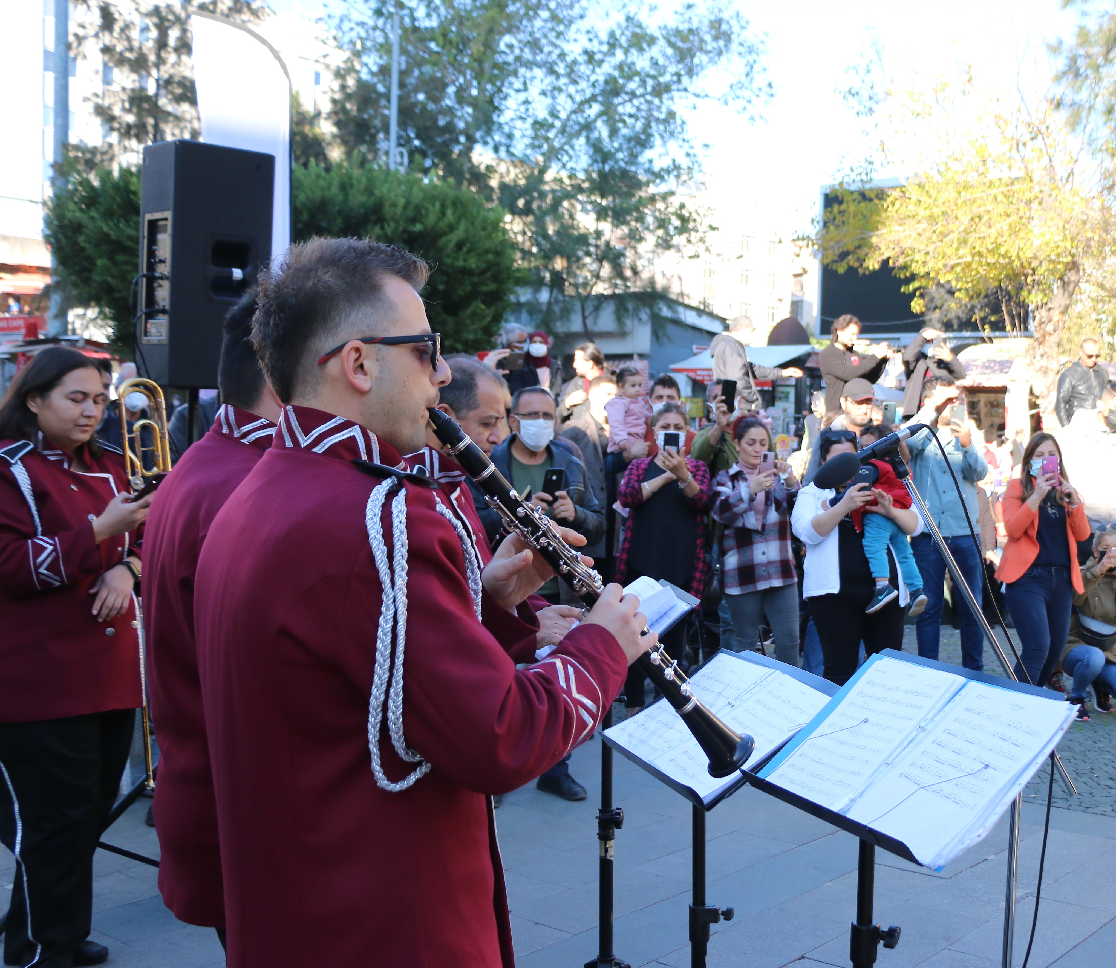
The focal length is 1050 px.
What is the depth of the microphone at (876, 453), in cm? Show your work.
Edge pixels: (815, 474), (923, 428)
Real size parallel to the image plane ≈ 31.1 cm
Size in the image = √((923 - 815)² + (474 - 428)²) = 117 px
Depth = focal length · real size / size in the image = 1050 · 31.1 / 117 = 279.1 cm
